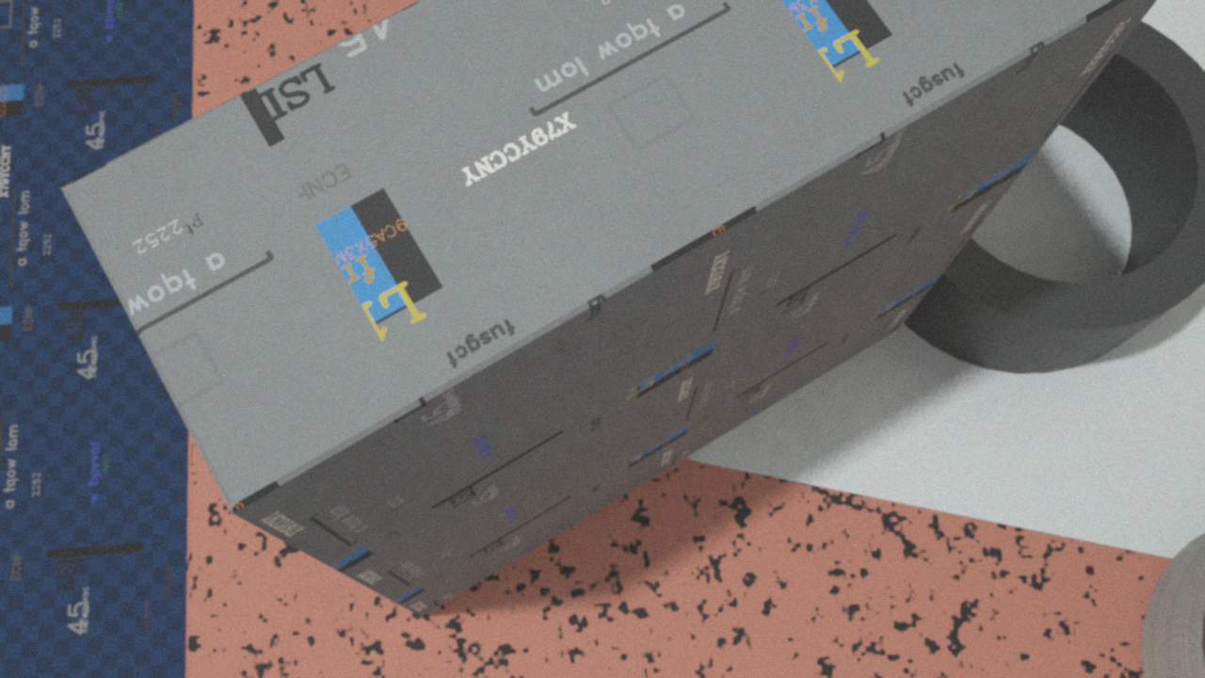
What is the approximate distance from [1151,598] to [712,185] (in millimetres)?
256

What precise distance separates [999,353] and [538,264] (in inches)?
9.17

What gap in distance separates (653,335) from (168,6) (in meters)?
1.420

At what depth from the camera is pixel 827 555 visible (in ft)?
1.270

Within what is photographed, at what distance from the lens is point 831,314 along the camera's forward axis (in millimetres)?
314

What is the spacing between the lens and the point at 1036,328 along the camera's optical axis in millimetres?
359

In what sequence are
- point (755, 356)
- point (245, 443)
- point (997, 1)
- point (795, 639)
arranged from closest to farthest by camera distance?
point (245, 443), point (997, 1), point (755, 356), point (795, 639)

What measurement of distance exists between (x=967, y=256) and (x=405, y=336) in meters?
0.218

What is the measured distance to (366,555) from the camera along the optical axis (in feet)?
0.850

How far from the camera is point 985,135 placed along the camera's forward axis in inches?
9.26

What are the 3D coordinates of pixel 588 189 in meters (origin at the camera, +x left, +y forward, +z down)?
(0.002, 0.196, -0.023)

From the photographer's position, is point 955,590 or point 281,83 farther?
point 955,590

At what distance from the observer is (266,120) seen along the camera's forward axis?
0.199m

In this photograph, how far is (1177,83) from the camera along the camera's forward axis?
0.377 metres

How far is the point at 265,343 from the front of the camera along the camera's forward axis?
189 millimetres

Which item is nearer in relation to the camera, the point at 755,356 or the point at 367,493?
the point at 367,493

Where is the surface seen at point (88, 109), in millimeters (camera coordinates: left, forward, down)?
(582, 1460, -259)
